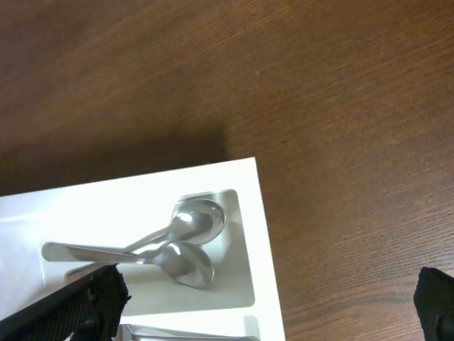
Question: Are the gripper fingertips closer than 410 mm to the spoon at <182, 260>? Format: JSON
Answer: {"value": true}

